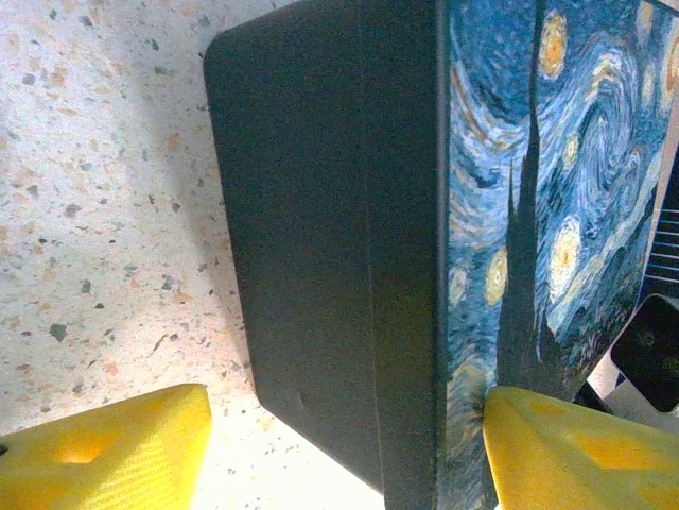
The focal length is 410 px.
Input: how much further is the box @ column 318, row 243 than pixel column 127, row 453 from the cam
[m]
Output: Around 0.027 m deeper.
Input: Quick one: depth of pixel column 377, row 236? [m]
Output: Roughly 0.075 m.
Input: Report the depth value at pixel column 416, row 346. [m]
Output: Around 0.075 m.
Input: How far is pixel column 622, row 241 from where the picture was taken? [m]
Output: It's 0.151 m away.
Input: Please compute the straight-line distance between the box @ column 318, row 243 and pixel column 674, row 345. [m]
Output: ~0.185 m
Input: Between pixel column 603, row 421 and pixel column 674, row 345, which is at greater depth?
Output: Pixel column 674, row 345 is further.
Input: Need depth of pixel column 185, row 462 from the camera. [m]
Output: Roughly 0.081 m.
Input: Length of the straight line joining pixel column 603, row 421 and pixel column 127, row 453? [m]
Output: About 0.079 m.
